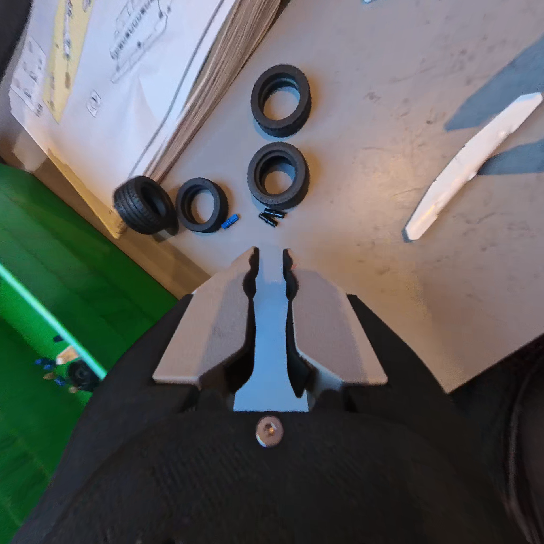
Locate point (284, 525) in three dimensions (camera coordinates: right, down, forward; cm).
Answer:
(0.2, 4.3, 3.8)

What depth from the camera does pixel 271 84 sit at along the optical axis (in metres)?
0.166

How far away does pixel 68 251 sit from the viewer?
0.174 m

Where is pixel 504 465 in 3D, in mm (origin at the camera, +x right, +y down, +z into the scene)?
(226, 189, 223)

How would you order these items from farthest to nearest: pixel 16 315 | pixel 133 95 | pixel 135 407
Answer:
pixel 16 315 → pixel 133 95 → pixel 135 407

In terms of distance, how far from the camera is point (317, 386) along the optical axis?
0.227ft

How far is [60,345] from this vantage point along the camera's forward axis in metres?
0.263

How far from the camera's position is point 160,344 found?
2.90 inches

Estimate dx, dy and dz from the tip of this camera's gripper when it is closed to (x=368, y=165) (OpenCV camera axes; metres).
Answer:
(0.068, -0.060, 0.009)

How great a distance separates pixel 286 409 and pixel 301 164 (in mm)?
195

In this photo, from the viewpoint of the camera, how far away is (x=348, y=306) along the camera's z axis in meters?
0.089

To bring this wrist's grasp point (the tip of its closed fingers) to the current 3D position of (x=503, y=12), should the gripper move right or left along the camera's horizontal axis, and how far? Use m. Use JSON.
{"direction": "right", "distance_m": 0.136}

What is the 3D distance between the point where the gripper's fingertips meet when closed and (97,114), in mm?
191

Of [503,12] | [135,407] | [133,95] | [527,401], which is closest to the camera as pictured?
[135,407]

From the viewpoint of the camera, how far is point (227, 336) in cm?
7.6

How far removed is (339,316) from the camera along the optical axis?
84 mm

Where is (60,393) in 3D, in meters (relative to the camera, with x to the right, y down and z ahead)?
(-0.238, 0.137, 0.257)

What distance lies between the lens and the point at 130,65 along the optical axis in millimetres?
171

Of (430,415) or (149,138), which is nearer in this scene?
(430,415)

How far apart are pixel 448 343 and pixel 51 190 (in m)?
0.390

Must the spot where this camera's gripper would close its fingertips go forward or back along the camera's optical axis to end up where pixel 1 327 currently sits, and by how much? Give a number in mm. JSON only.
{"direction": "forward", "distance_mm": 119}

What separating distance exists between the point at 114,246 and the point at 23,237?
71mm

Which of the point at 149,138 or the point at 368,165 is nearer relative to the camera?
the point at 368,165

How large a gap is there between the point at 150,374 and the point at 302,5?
0.804 ft

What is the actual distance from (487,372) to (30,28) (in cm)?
55.7

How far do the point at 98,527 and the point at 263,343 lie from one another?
16.1 cm

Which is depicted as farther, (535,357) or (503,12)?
(535,357)
